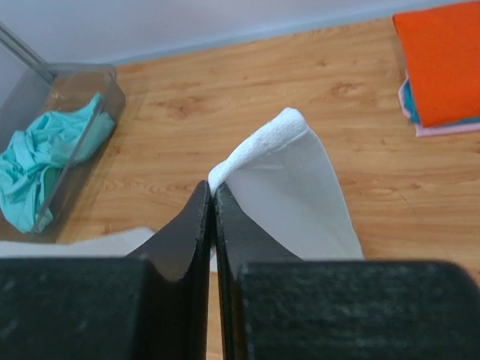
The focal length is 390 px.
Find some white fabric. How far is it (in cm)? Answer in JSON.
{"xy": [276, 171], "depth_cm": 16.1}
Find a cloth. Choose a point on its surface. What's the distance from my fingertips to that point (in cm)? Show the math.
Where the fingertips would meet: at (214, 186), depth ≈ 14.9 cm
Cloth: at (23, 170), depth ≈ 79.1 cm
Forward = object depth - fingertip depth = 79.1 - 14.9 = 64.2 cm
Right of the fingertips ≈ -39.2 cm
Down from the fingertips ≈ 4.3 cm
Total distance = sqrt(forward^2 + right^2 + down^2) = sqrt(64.2^2 + (-39.2)^2 + 4.3^2) = 75.3 cm
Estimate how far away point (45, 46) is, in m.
0.978
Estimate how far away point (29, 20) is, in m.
0.897
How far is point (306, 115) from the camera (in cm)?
67.1
